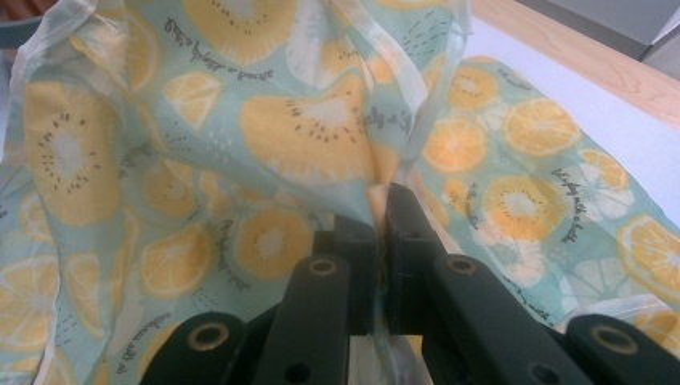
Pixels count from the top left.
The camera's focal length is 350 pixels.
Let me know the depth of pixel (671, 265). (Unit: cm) 17.6 centimetres
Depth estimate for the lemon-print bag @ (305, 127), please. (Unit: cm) 9.5 centimetres
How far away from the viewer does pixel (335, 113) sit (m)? 0.096 metres
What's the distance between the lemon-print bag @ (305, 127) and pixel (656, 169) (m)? 0.281 metres
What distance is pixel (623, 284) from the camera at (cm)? 17.8 centimetres
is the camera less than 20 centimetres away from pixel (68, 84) yes
